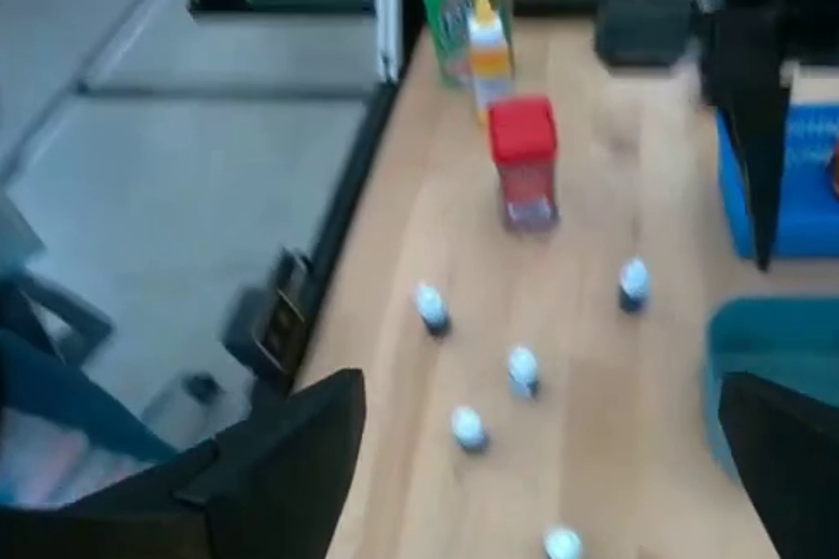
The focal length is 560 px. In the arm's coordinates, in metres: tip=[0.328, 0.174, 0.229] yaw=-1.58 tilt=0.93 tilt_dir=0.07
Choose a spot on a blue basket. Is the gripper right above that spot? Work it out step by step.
Blue basket: pixel (809, 190)
Spot straight below the gripper: (558, 556)
Error right in the image ≈ 0.216 m
Error up in the image ≈ 0.272 m
Image right, in the arm's axes = (cos(yaw), sin(yaw)) = (cos(-1.58), sin(-1.58)) = (-0.009, -1.000)
Image up, in the arm's axes = (-sin(yaw), cos(yaw)) = (1.000, -0.009)
Move = error right * image right + error up * image up = 0.216 * (-0.009, -1.000) + 0.272 * (1.000, -0.009) = (0.270, -0.218) m
Goal = tip + move = (0.328, 0.174) + (0.270, -0.218) = (0.598, -0.044) m
Length of the move = sqrt(0.270^2 + (-0.218)^2) = 0.347 m
Lined up (within 0.02 m)? 0.347 >= 0.02, so no
